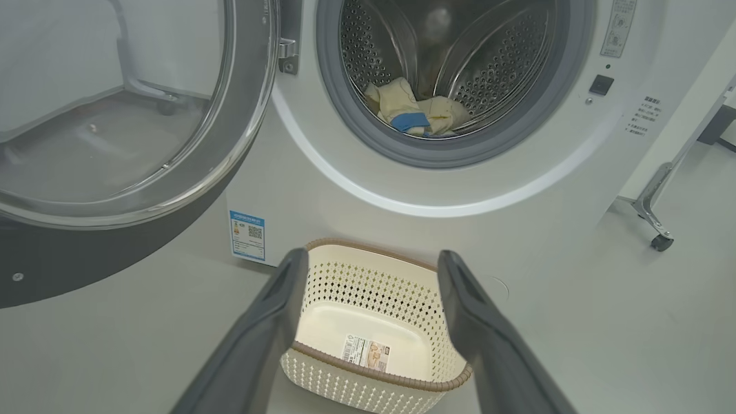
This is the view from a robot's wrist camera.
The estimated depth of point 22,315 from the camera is 20.6 inches.
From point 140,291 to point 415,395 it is 20.0 inches.
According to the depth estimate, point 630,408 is 22.4 inches from the camera.
